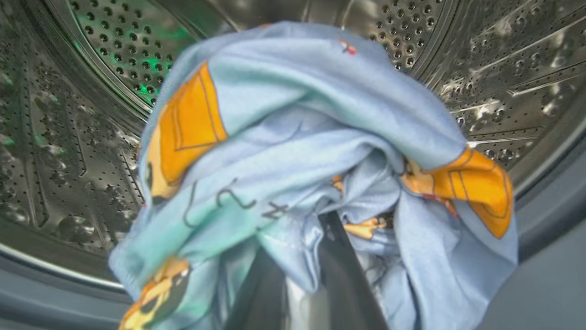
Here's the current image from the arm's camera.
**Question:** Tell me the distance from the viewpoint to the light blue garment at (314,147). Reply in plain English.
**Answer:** Measured from the camera, the light blue garment at (314,147) is 7.1 centimeters away.

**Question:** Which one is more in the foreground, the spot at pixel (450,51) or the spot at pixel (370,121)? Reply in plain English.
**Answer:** Comparing the spot at pixel (450,51) and the spot at pixel (370,121), the smaller distance from the camera belongs to the spot at pixel (370,121).

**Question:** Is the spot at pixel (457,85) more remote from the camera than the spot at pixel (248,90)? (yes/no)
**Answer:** Yes

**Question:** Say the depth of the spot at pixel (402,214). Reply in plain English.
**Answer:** The depth at the spot at pixel (402,214) is 8.2 centimeters.

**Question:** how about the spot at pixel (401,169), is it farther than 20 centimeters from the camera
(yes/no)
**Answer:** No

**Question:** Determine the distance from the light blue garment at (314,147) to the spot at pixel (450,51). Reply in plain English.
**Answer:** From the light blue garment at (314,147) to the spot at pixel (450,51) it is 35.1 centimeters.

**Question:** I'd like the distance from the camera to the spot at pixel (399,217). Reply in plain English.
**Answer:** The spot at pixel (399,217) lies at roughly 8.2 centimeters from the camera.

